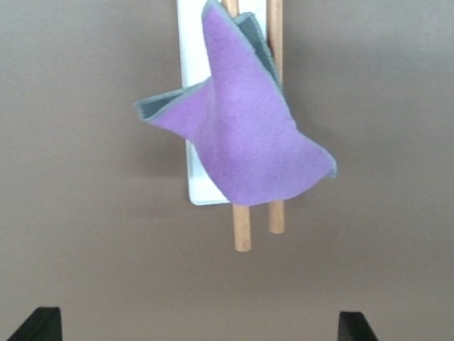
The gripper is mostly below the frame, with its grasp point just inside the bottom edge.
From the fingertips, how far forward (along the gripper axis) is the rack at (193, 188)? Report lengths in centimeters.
The rack at (193, 188): 37.8cm.
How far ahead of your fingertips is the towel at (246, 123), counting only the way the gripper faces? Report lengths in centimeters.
Still 23.6cm.
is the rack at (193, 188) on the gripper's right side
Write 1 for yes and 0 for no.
0
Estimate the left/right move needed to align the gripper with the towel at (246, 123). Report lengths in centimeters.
Looks like 2.2cm to the right.
